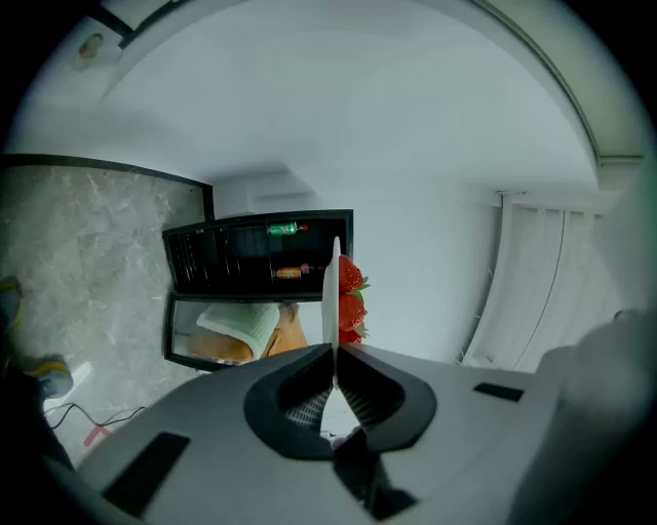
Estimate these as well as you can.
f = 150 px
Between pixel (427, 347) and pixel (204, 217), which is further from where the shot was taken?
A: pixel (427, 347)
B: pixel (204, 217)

A: pixel (427, 347)

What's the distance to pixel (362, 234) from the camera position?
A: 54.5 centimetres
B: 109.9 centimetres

B: 109.9 centimetres

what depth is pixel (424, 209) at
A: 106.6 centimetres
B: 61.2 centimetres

A: 106.6 centimetres

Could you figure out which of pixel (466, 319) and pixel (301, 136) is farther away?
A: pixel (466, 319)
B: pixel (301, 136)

A: pixel (466, 319)

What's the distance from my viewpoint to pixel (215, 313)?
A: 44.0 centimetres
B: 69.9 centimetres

B: 69.9 centimetres

